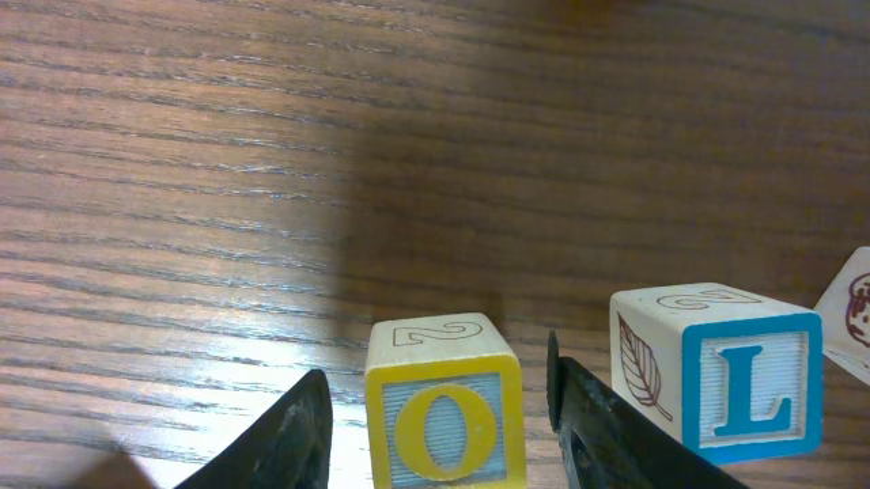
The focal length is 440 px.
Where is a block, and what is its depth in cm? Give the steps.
Location: (442, 364)
Edge pixels: (366, 405), (521, 399)
Size in the image = √((521 − 366)² + (405 − 399)²) = 155 px
True size ≈ 2.9 cm
Depth = focal length × true size / size in the image = 440 × 2.9 / 155 = 8.2 cm
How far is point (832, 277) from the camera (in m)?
0.120
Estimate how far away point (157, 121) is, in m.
0.102
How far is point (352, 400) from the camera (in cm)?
11.2
